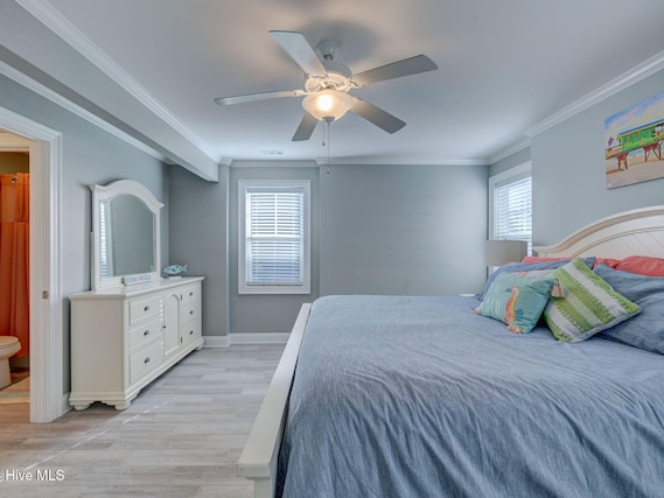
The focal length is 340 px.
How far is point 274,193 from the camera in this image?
4.60 m

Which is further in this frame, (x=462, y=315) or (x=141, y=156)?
(x=141, y=156)

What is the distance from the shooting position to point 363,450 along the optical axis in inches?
37.6

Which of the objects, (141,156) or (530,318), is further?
(141,156)

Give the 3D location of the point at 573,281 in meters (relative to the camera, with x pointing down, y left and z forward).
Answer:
(0.17, -1.26, 1.75)

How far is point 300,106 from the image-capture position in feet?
9.07

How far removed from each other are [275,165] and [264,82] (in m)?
2.24

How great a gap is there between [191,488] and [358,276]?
9.97ft

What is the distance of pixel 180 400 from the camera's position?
2828 mm

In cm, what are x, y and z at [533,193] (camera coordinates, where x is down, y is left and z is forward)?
(-55, -197, 329)

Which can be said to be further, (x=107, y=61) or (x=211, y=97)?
(x=211, y=97)

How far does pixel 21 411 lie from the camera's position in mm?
2612

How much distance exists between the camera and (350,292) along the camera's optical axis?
4.47 metres

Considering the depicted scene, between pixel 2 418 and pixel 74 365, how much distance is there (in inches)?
22.7

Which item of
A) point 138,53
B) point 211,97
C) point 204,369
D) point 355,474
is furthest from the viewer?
point 204,369

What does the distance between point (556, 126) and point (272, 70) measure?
249cm

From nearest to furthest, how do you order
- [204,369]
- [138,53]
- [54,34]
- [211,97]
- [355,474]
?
1. [355,474]
2. [54,34]
3. [138,53]
4. [211,97]
5. [204,369]

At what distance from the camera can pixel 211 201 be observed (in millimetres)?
4423

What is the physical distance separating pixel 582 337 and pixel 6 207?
15.7 ft

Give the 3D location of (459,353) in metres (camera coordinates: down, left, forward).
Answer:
(0.41, -0.50, 1.32)

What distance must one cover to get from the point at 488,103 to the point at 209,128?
253 centimetres

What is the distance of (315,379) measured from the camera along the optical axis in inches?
43.5

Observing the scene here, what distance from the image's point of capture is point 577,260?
1.88 metres
